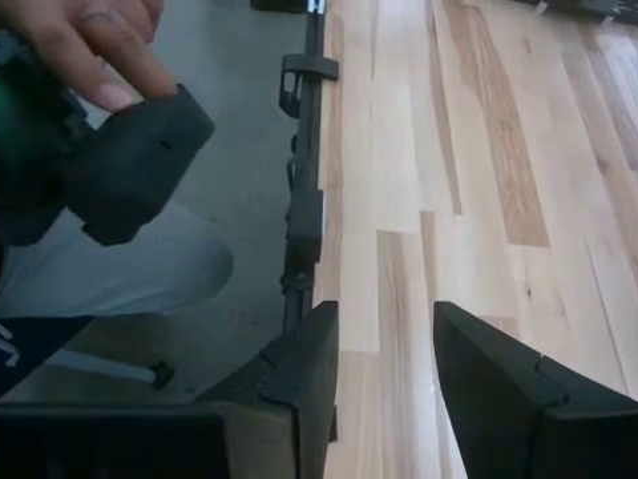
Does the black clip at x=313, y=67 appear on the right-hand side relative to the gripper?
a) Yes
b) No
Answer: b
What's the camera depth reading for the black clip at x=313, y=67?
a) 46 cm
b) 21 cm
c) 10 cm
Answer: a
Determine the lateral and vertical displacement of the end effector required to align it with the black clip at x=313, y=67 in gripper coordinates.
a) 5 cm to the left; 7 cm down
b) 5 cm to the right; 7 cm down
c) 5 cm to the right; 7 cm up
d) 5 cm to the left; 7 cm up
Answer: d
